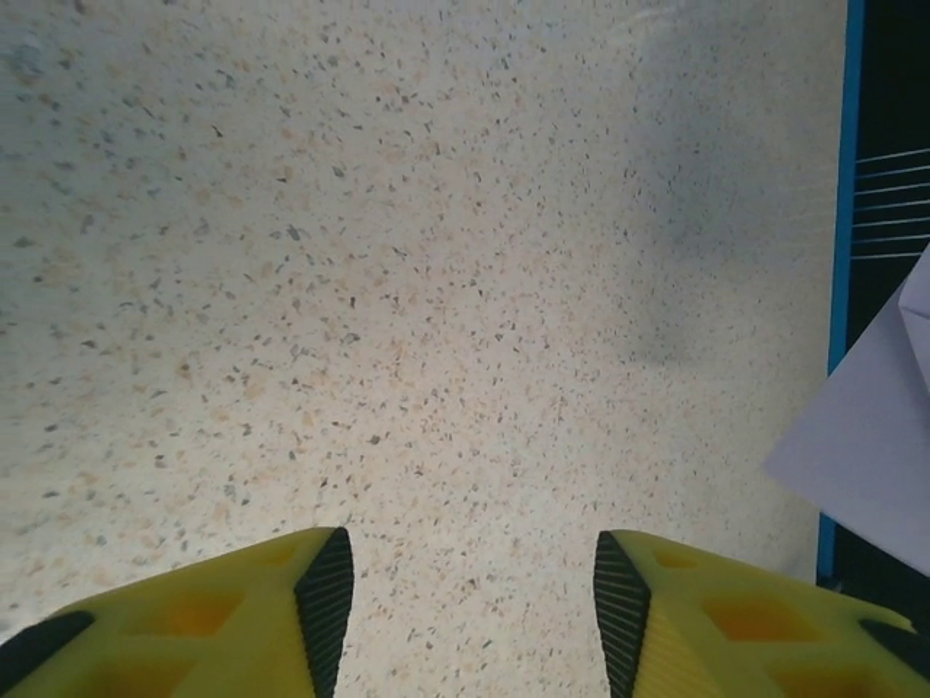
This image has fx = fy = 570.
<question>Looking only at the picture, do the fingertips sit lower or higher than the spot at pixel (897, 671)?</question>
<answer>The fingertips are higher in the picture.</answer>
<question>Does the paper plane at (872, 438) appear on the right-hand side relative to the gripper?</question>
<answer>Yes.</answer>
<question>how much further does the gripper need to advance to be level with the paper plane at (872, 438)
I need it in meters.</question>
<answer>0.10 m more.</answer>
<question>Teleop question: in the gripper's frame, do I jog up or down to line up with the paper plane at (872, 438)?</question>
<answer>Go down.</answer>
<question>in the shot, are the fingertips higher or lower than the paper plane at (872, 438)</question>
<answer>In the shot, the fingertips appear lower than the paper plane at (872, 438).</answer>
